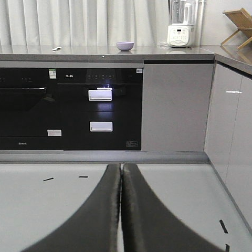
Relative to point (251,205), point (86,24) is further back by 3.1 ft.
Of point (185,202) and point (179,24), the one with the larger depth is point (179,24).
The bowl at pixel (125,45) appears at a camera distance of 5.8 ft.
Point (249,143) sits 4.0 ft from the camera.
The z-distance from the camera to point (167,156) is 6.5 ft.
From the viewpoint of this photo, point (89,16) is 7.1 ft away.
